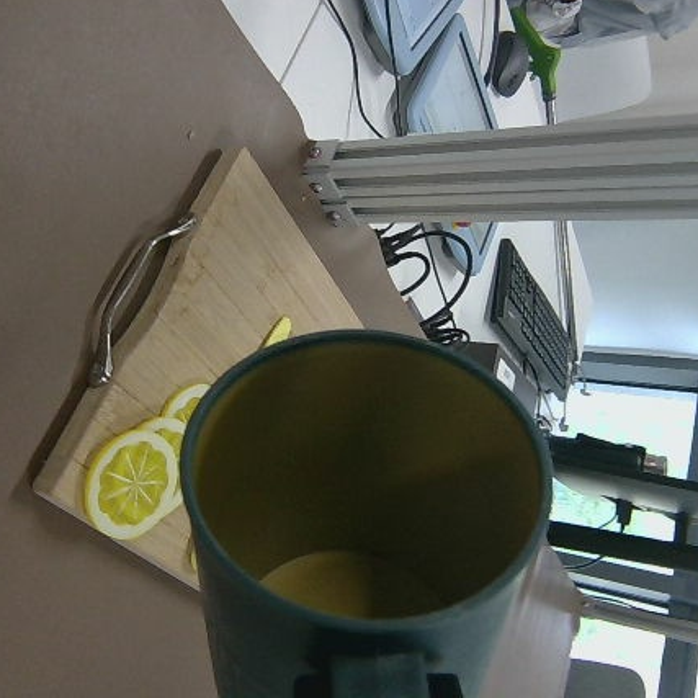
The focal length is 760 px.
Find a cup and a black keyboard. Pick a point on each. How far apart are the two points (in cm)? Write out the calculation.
Cup: pixel (404, 568), depth ≈ 21.4 cm
Black keyboard: pixel (523, 313), depth ≈ 128.5 cm
Difference in the image plane ≈ 32.4 cm
Depth difference = 128.5 − 21.4 = 107.1 cm
Straight-line distance = √(difference in the image plane² + depth difference²) = √(32.4² + 107.1²) = 111.9 cm
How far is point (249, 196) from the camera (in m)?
0.49
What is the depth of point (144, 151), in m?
0.43
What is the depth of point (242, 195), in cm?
48.1
